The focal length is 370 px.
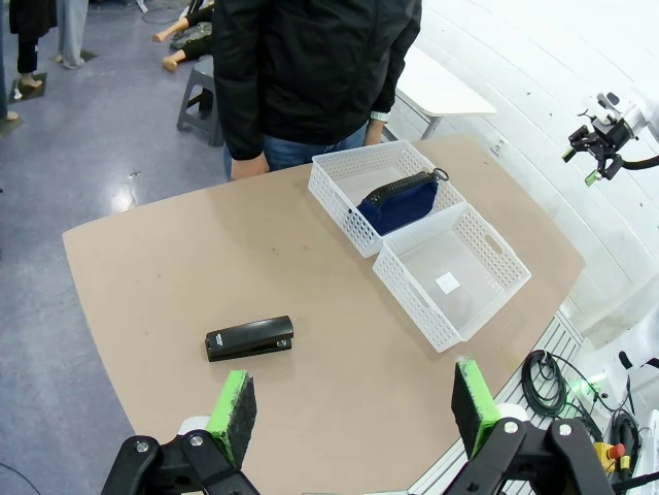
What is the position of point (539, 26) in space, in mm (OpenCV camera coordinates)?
(1041, -1230, 1423)

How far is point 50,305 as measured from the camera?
1.16 metres

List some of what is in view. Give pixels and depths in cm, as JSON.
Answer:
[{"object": "black stapler", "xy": [249, 336], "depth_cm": 46.5}, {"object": "dark navy pouch", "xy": [402, 201], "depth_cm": 70.4}]

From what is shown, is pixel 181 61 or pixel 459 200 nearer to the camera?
pixel 459 200

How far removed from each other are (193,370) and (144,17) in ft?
12.96

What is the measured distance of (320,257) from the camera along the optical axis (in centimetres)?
63.7

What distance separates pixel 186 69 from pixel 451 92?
2066 millimetres

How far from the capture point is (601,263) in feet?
5.56

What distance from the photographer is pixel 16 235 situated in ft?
4.10

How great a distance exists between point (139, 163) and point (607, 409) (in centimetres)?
227.5

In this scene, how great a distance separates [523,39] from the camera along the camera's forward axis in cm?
152.2

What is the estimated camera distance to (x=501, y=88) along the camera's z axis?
1.75 meters

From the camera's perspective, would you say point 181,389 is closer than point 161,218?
Yes

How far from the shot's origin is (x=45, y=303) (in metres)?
1.15

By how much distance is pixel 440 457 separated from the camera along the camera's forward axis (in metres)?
0.50

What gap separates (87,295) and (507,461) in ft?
1.78

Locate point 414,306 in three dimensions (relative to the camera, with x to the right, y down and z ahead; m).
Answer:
(0.132, 0.068, 0.613)

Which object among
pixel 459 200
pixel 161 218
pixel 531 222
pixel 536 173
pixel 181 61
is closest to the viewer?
pixel 161 218
